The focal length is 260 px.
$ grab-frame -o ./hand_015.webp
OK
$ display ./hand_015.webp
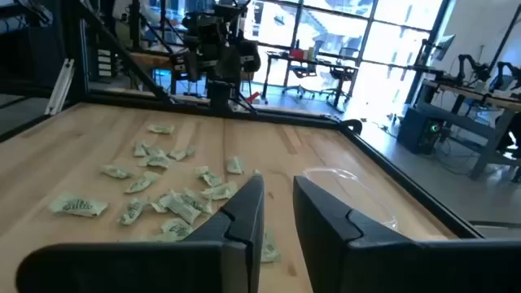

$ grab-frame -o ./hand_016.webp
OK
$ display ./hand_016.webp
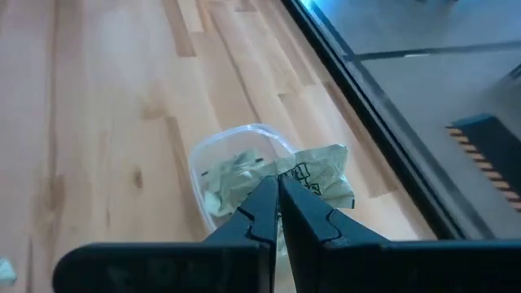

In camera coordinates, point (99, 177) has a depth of 24.3cm.
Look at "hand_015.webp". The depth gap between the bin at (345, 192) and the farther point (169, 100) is 24.9cm.
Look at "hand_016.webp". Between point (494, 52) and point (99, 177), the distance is 320.4cm.
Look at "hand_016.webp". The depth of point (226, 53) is 37.3cm.
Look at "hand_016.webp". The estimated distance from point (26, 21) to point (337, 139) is 41.7cm.
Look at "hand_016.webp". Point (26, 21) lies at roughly 33.2cm from the camera.
